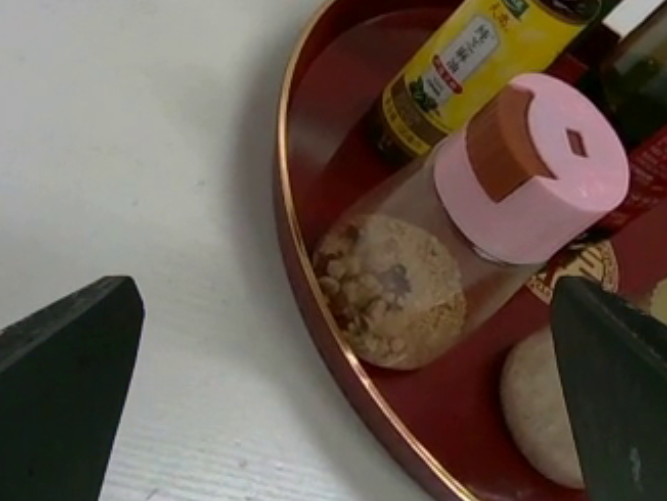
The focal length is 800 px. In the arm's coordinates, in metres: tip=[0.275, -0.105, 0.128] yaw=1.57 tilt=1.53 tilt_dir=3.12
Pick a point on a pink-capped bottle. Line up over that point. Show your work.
Pink-capped bottle: pixel (430, 254)
Where the gripper would land: (146, 474)
Offset right in the picture ~ 0.058 m
Offset up in the picture ~ 0.059 m
Picture right, in the arm's axes = (cos(yaw), sin(yaw)) = (cos(1.57), sin(1.57)) = (0.001, 1.000)
Picture up, in the arm's axes = (-sin(yaw), cos(yaw)) = (-1.000, 0.001)
Move = offset right * picture right + offset up * picture up = 0.058 * (0.001, 1.000) + 0.059 * (-1.000, 0.001) = (-0.059, 0.058) m
Target = tip + move = (0.275, -0.105) + (-0.059, 0.058) = (0.216, -0.047) m
Distance to move = sqrt((-0.059)**2 + 0.058**2) = 0.083 m
Lined up before moving (within 0.02 m)? 0.083 >= 0.02, so no
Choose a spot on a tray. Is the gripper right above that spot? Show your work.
Tray: pixel (434, 418)
Where the gripper would land: (146, 474)
Offset right in the picture ~ 0.097 m
Offset up in the picture ~ 0.035 m
Picture right, in the arm's axes = (cos(yaw), sin(yaw)) = (cos(1.57), sin(1.57)) = (0.001, 1.000)
Picture up, in the arm's axes = (-sin(yaw), cos(yaw)) = (-1.000, 0.001)
Move = offset right * picture right + offset up * picture up = 0.097 * (0.001, 1.000) + 0.035 * (-1.000, 0.001) = (-0.035, 0.097) m
Target = tip + move = (0.275, -0.105) + (-0.035, 0.097) = (0.240, -0.008) m
Distance to move = sqrt((-0.035)**2 + 0.097**2) = 0.103 m
Lined up (within 0.02 m)? 0.103 >= 0.02, so no
